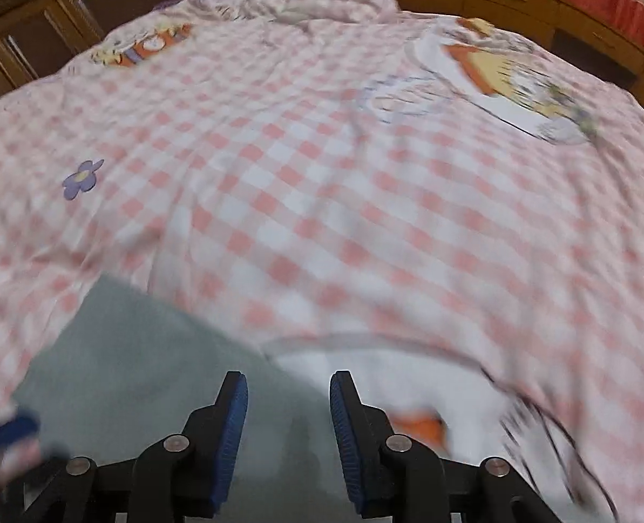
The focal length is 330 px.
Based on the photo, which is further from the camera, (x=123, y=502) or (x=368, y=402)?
(x=368, y=402)

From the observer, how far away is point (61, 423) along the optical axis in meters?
0.147

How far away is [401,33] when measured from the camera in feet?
1.471

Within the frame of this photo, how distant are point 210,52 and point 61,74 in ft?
1.006

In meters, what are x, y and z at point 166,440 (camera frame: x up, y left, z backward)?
(-0.045, 0.039, -0.069)

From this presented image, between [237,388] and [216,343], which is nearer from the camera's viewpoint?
[237,388]

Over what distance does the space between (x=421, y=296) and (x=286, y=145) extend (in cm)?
16.1

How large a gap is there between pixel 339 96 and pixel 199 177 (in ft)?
0.580

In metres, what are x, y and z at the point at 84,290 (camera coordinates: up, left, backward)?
(-0.018, 0.189, -0.218)

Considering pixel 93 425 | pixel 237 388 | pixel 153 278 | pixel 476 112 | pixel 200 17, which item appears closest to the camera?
pixel 237 388

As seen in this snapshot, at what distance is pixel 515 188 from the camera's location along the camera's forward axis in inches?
9.53

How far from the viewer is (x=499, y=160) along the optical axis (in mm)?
258

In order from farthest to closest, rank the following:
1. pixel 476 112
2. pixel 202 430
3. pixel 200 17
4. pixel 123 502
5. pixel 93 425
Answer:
1. pixel 200 17
2. pixel 476 112
3. pixel 93 425
4. pixel 202 430
5. pixel 123 502

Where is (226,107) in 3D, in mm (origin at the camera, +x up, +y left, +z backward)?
(172, 100, -330)

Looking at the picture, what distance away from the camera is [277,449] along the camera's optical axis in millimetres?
146

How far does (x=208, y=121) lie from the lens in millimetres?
310

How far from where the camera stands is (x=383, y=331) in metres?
0.195

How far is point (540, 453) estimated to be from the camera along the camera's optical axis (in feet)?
0.477

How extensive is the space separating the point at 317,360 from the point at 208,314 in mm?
74

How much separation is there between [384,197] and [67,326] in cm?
25.5

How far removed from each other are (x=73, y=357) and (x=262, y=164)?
201 millimetres

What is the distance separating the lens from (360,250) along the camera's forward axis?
0.731 feet
